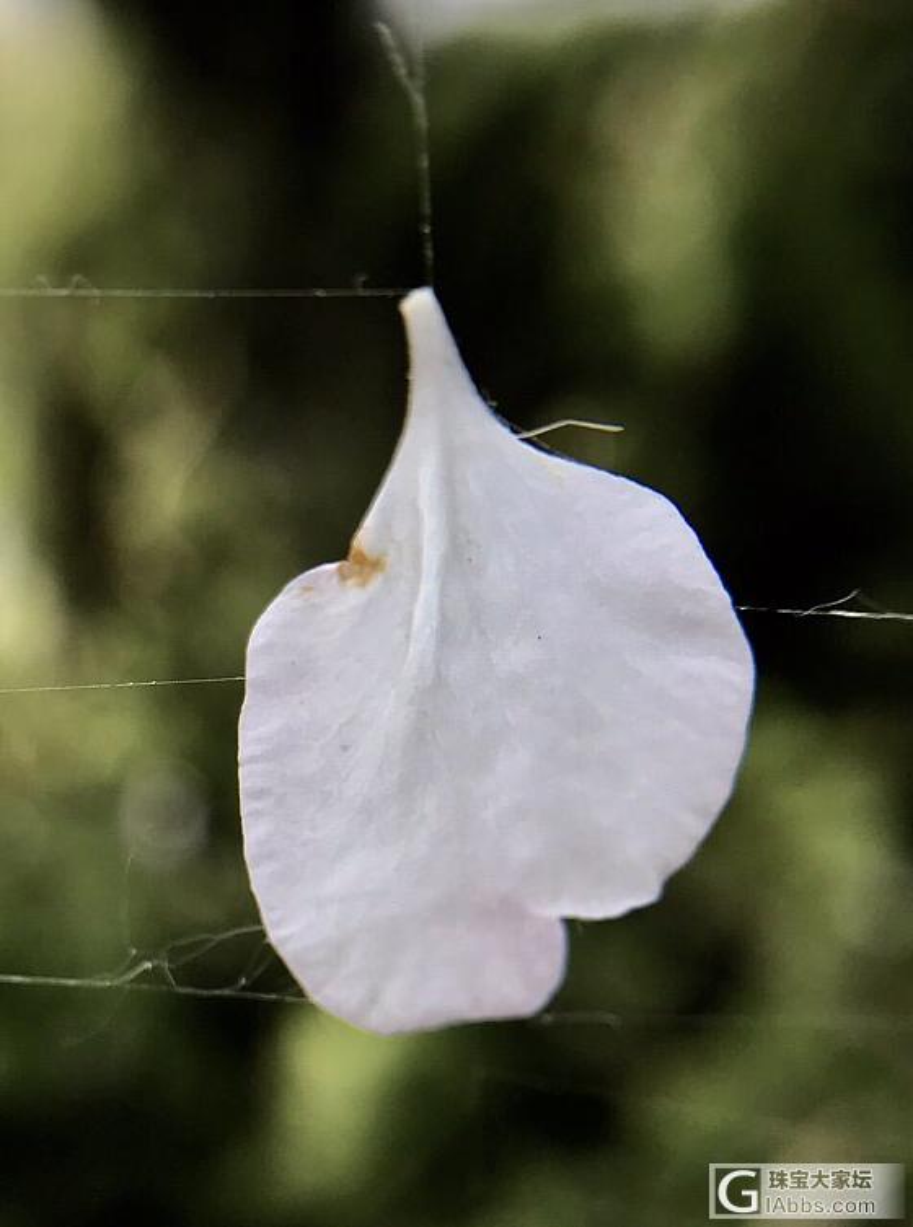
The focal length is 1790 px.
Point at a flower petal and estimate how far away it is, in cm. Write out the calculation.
Pixel: (481, 721)
Endpoints: (390, 1027), (560, 460)
Span in pixels = sqrt((560 - 390)**2 + (1027 - 460)**2) = 592 px
True span ~ 1.5 cm
Distance = focal length * true span / span in pixels = 1790 * 1.5 / 592 = 4.5 cm
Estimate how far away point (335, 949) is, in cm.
4.5
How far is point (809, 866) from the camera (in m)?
0.068
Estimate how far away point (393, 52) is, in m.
0.066
